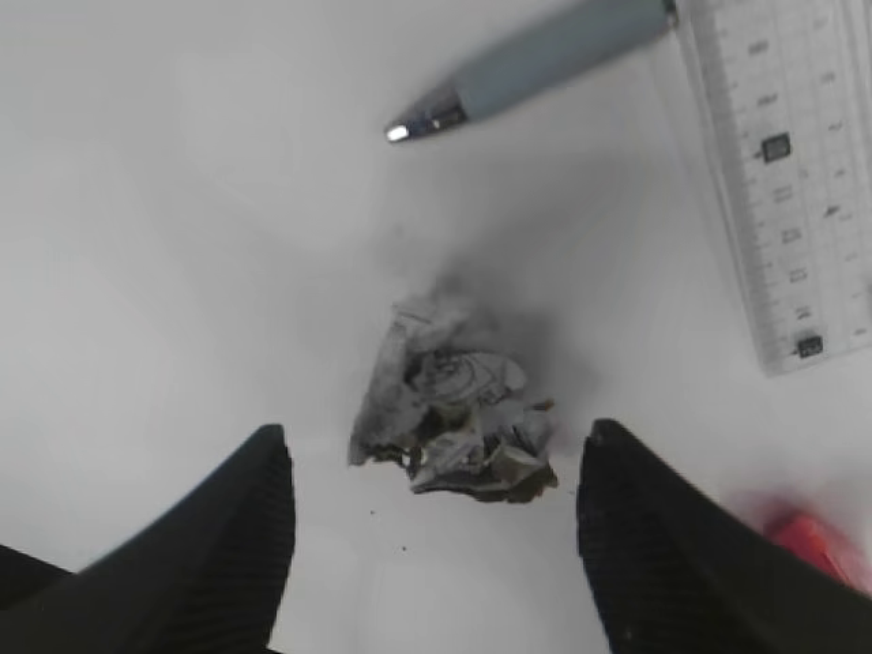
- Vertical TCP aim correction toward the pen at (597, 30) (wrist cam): up
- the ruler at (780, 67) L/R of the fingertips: right
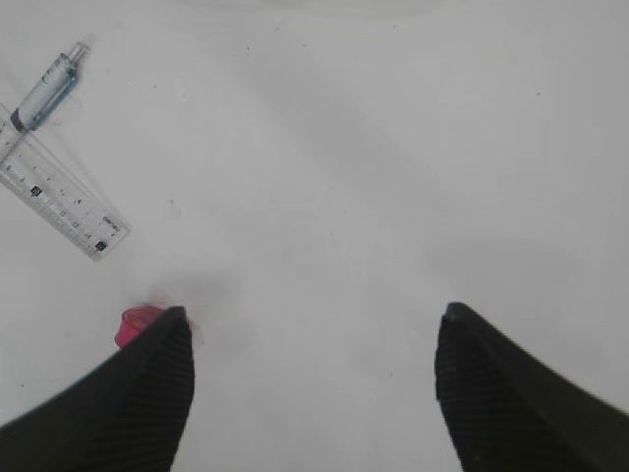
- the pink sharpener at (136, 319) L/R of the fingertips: left
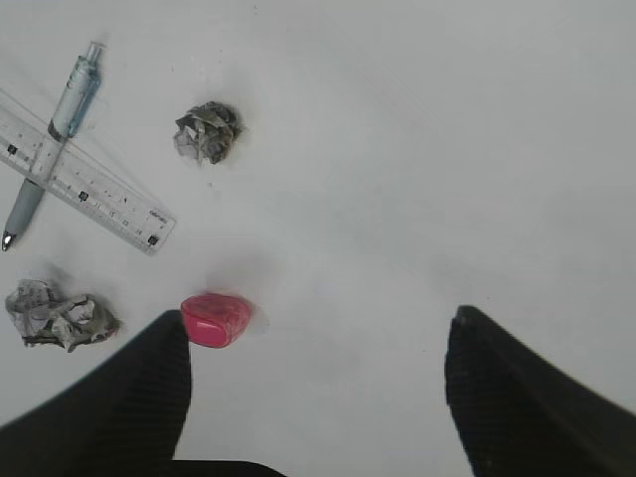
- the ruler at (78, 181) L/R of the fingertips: left
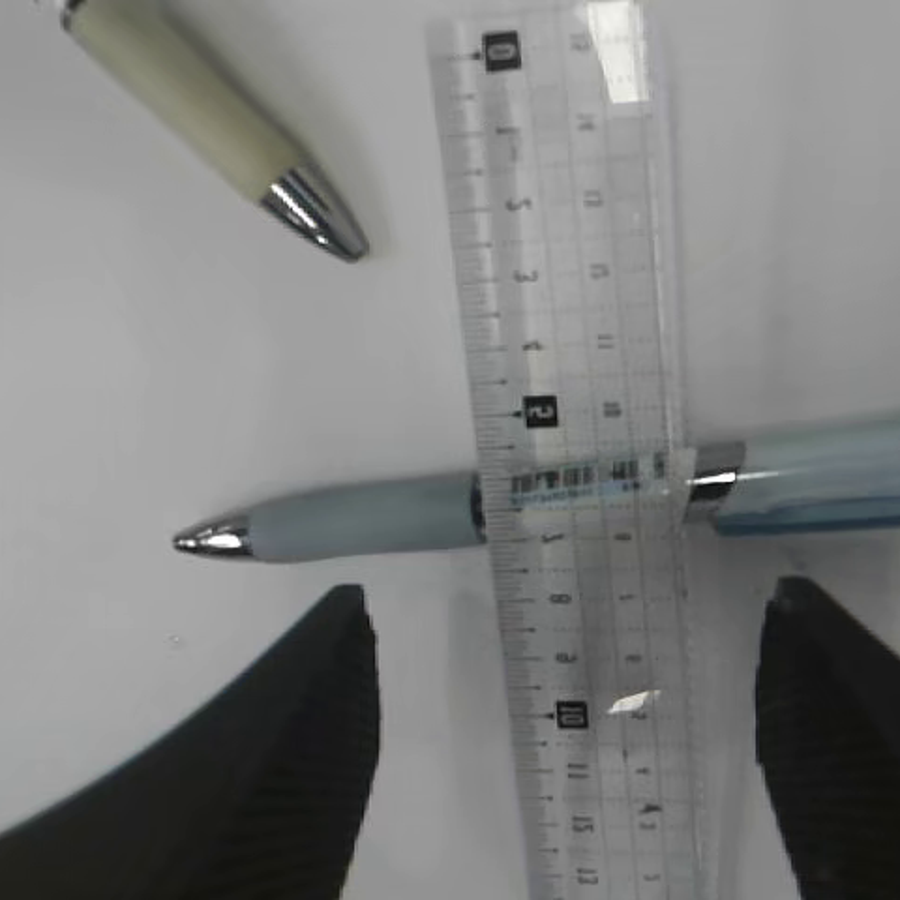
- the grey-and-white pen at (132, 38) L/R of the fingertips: left
